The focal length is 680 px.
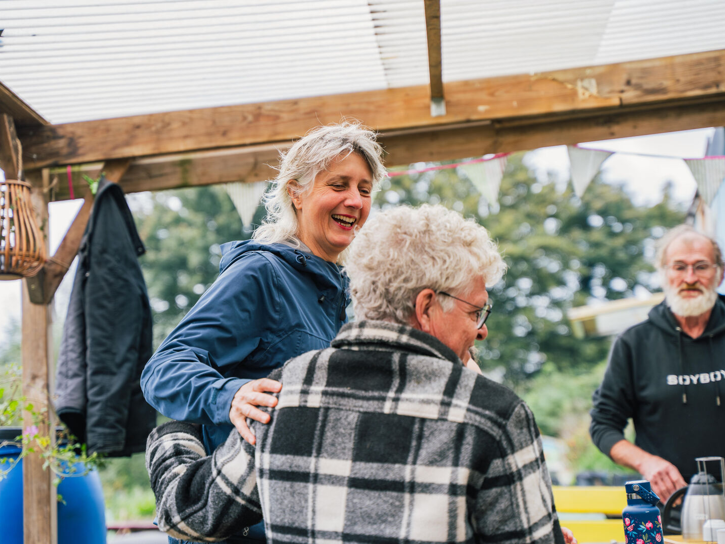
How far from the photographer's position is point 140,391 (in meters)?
3.16

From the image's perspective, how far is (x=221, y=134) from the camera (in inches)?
129

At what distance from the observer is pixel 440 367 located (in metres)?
1.04

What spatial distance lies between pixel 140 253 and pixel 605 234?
51.7 ft

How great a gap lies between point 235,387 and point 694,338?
7.74ft

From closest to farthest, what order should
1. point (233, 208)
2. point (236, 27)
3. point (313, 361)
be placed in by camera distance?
point (313, 361), point (236, 27), point (233, 208)

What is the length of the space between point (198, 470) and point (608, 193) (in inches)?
706

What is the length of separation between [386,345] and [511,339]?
52.8 ft

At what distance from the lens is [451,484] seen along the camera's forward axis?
0.96 m

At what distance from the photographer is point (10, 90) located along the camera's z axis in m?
3.02

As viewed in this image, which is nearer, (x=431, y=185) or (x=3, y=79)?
(x=3, y=79)

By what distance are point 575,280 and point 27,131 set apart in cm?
1548

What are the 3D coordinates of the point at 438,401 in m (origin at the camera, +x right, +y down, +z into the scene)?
(0.11, 0.19, 1.00)

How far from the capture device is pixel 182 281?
16960mm

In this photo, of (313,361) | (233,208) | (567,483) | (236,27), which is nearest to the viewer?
(313,361)

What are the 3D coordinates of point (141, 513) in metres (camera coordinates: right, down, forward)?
(-4.04, 4.42, 12.43)

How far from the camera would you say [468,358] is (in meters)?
1.44

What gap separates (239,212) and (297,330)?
2.25m

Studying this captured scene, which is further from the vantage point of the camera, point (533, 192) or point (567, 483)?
point (533, 192)

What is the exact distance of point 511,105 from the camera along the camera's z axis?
3162 millimetres

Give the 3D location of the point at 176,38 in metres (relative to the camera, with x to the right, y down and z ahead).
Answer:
(-0.78, -0.98, 2.84)

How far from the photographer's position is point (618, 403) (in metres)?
2.93

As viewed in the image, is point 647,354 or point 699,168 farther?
point 699,168
